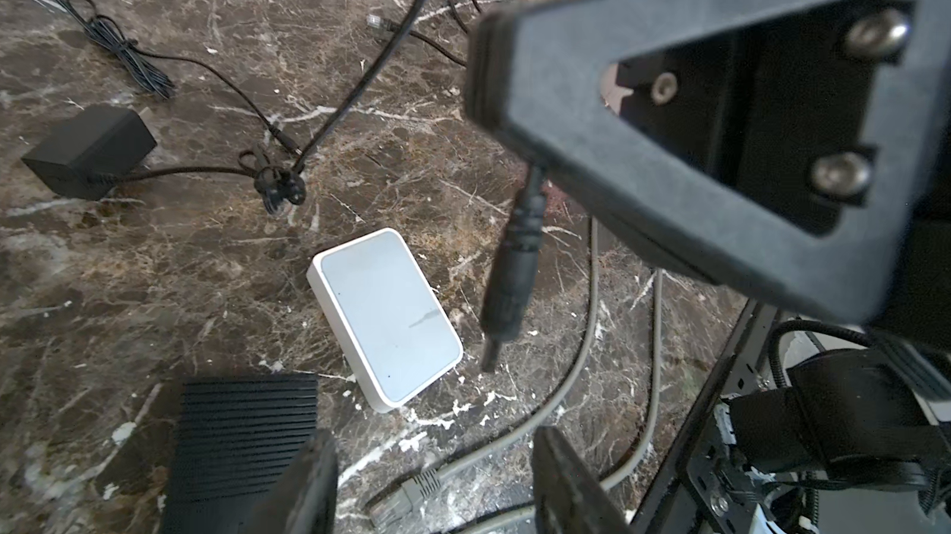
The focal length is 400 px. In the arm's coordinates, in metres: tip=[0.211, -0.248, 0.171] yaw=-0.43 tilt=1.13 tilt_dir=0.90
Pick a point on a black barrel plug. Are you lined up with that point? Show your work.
Black barrel plug: at (510, 276)
Going straight down, the gripper lands at: (289, 495)
Gap right in the picture ≈ -0.006 m, ignoring height (the point only appears right of the landing spot because of the viewpoint)
Gap up in the picture ≈ 0.021 m
Picture right, in the arm's axes = (cos(yaw), sin(yaw)) = (cos(-0.43), sin(-0.43)) = (0.909, -0.417)
Picture up, in the arm's axes = (-sin(yaw), cos(yaw)) = (0.417, 0.909)
Move = gap right · picture right + gap up · picture up = -0.006 · (0.909, -0.417) + 0.021 · (0.417, 0.909) = (0.003, 0.022) m
New position = tip + move = (0.211, -0.248) + (0.003, 0.022) = (0.214, -0.226) m
Length of the move = √(0.003² + 0.022²) = 0.022 m
Lined up (within 0.02 m)? 0.022 ≥ 0.02, so no
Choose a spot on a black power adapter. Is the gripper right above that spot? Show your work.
Black power adapter: at (87, 150)
Going straight down, the gripper lands at: (289, 495)
Gap right in the picture ≈ -0.143 m
Gap up in the picture ≈ 0.147 m
Picture right, in the arm's axes = (cos(yaw), sin(yaw)) = (cos(-0.43), sin(-0.43)) = (0.909, -0.417)
Picture up, in the arm's axes = (-sin(yaw), cos(yaw)) = (0.417, 0.909)
Move = gap right · picture right + gap up · picture up = -0.143 · (0.909, -0.417) + 0.147 · (0.417, 0.909) = (-0.069, 0.193) m
New position = tip + move = (0.211, -0.248) + (-0.069, 0.193) = (0.142, -0.055) m
Length of the move = √((-0.069)² + 0.193²) = 0.205 m
Lined up (within 0.02 m)? 0.205 ≥ 0.02, so no
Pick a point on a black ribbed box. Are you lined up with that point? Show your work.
Black ribbed box: at (238, 436)
Going straight down, the gripper lands at: (289, 495)
Gap right in the picture ≈ -0.034 m
Gap up in the picture ≈ 0.021 m
Picture right, in the arm's axes = (cos(yaw), sin(yaw)) = (cos(-0.43), sin(-0.43)) = (0.909, -0.417)
Picture up, in the arm's axes = (-sin(yaw), cos(yaw)) = (0.417, 0.909)
Move = gap right · picture right + gap up · picture up = -0.034 · (0.909, -0.417) + 0.021 · (0.417, 0.909) = (-0.022, 0.033) m
New position = tip + move = (0.211, -0.248) + (-0.022, 0.033) = (0.189, -0.215) m
Length of the move = √((-0.022)² + 0.033²) = 0.040 m
Lined up (within 0.02 m)? 0.040 ≥ 0.02, so no
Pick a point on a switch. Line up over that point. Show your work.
Switch: at (386, 313)
Going straight down, the gripper lands at: (289, 495)
Gap right in the picture ≈ 0.040 m
Gap up in the picture ≈ 0.094 m
Picture right, in the arm's axes = (cos(yaw), sin(yaw)) = (cos(-0.43), sin(-0.43)) = (0.909, -0.417)
Picture up, in the arm's axes = (-sin(yaw), cos(yaw)) = (0.417, 0.909)
Move = gap right · picture right + gap up · picture up = 0.040 · (0.909, -0.417) + 0.094 · (0.417, 0.909) = (0.076, 0.069) m
New position = tip + move = (0.211, -0.248) + (0.076, 0.069) = (0.287, -0.179) m
Length of the move = √(0.076² + 0.069²) = 0.103 m
Lined up already (within 0.02 m)? 0.103 ≥ 0.02, so no
